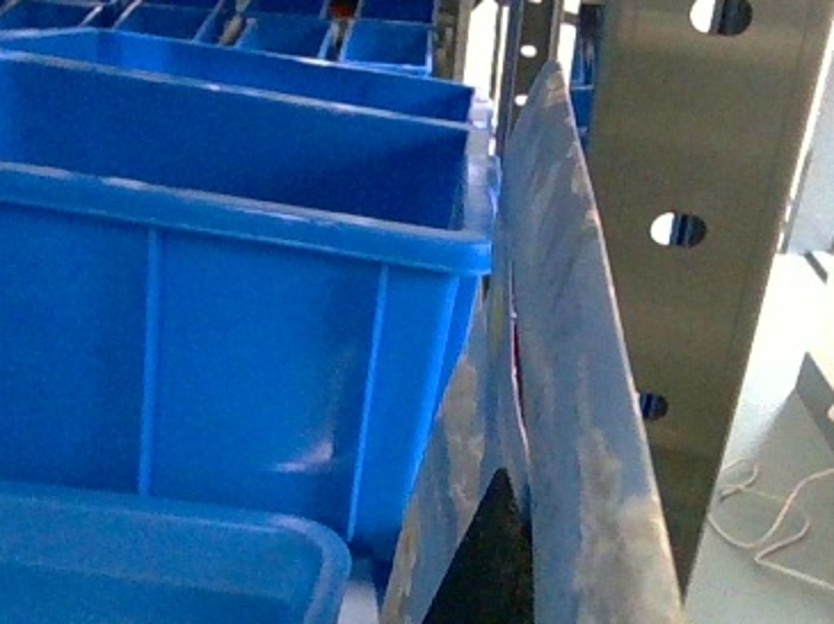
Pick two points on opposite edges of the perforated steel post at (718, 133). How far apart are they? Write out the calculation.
Actual size ≈ 4.8 cm
Edge pixels: (595, 106), (800, 152)
Size in the image = √((800 - 595)² + (152 - 106)²) = 210 px
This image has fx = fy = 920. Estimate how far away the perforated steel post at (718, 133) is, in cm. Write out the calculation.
Distance from the camera = focal length · actual size / size in the image = 920 · 4.8 / 210 = 21.0 cm
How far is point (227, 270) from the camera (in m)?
0.39
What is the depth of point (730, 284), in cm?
22.0
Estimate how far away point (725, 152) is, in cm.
20.6
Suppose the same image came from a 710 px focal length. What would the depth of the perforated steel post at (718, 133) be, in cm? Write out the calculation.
Distance from the camera = focal length · actual size / size in the image = 710 · 4.8 / 210 = 16.2 cm
